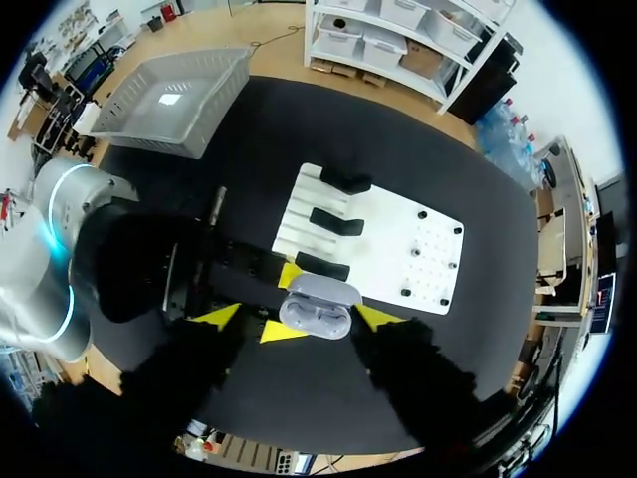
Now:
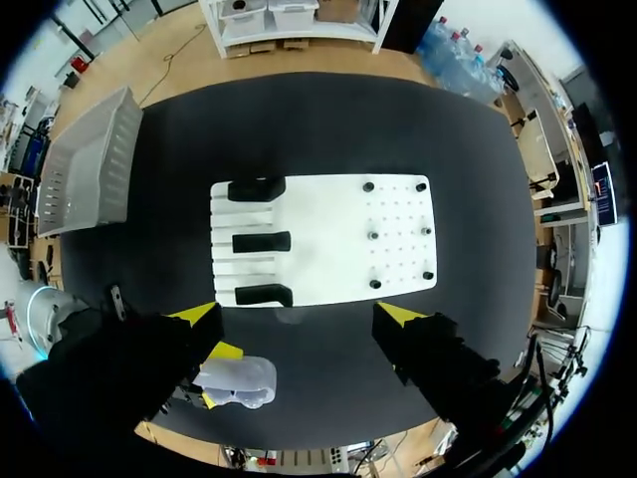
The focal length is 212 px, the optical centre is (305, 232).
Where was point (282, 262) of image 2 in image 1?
[341, 246]
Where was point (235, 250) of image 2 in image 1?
[311, 220]
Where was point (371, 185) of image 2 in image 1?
[425, 215]
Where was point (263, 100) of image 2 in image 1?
[360, 117]
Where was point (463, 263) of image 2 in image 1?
[471, 304]
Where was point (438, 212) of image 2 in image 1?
[464, 255]
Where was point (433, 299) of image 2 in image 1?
[441, 324]
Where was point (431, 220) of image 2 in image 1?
[458, 259]
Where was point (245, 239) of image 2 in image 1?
[322, 214]
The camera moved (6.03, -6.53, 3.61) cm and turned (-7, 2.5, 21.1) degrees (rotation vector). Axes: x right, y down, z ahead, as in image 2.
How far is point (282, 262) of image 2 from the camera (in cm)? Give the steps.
Same point in image 1: (341, 246)
Lens distortion: small
Without the rotation = (341, 246) rotated by (7, -2.5, -21.1) degrees = (330, 208)
Shift in y = 208 - 262 = -54 px
Pixels from centre = 208 - 232 = -24 px
Depth = (focal length · move down - pixels from centre · move ahead) / shift = (212 · (-6.53) - (-24) · 3.61) / (-54) = (-1384.36 - (-86.64)) / (-54) = -1297.72 / (-54) = 24.0 cm
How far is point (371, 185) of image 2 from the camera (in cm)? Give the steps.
Same point in image 1: (425, 215)
Lens distortion: too large to triangulate
Estimated depth ≈ 24.2 cm
